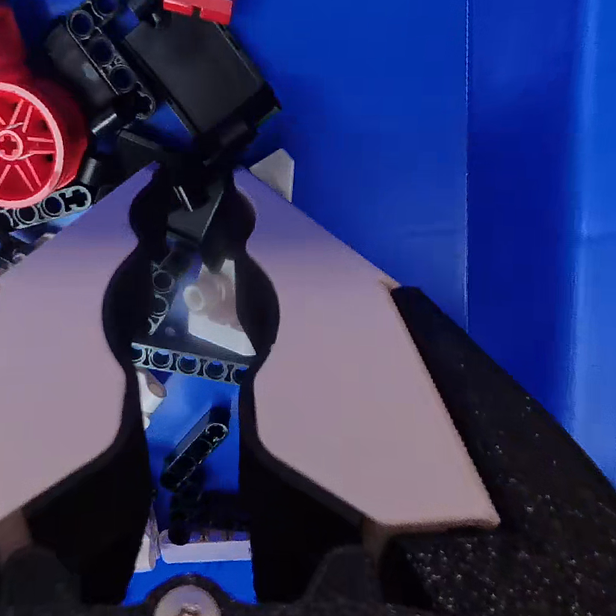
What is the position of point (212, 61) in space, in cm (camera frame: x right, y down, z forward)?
(-2.4, -6.1, 14.1)

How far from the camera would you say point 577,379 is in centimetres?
13.5

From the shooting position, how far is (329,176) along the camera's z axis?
0.161 metres

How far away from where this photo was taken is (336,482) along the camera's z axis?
0.236 feet

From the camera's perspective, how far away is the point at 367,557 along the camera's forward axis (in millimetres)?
65

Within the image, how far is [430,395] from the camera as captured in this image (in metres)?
0.084

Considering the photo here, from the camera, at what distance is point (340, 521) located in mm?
71

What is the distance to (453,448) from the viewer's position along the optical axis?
0.078 metres

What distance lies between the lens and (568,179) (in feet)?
0.392

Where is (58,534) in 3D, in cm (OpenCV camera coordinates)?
(-2.8, 2.4, 6.5)

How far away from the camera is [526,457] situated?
7.8cm
